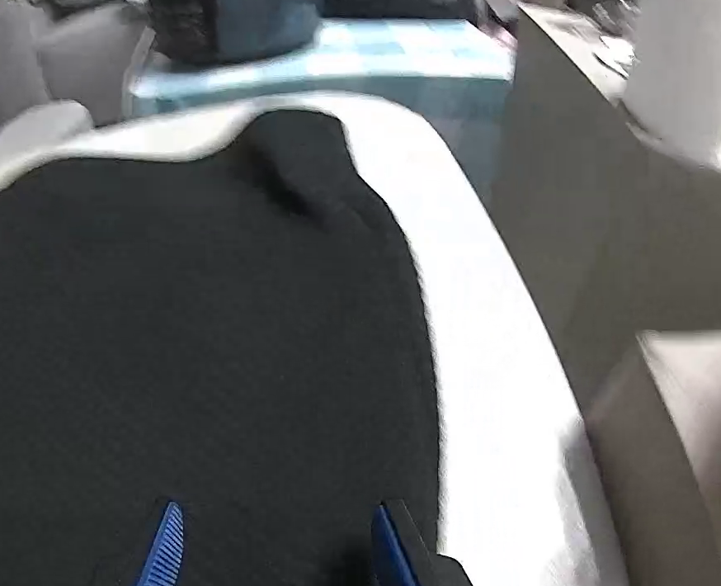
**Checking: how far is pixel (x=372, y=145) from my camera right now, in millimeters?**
Somewhere near 353 millimeters.

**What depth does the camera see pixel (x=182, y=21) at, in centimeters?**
That's 68 centimeters.

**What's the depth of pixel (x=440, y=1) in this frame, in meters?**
Maybe 0.87 meters.

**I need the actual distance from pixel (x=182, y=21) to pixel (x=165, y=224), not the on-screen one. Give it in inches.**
About 24 inches.

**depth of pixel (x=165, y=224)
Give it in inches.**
The camera is 10 inches from pixel (x=165, y=224).

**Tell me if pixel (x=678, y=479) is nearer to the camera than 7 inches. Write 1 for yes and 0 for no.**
1

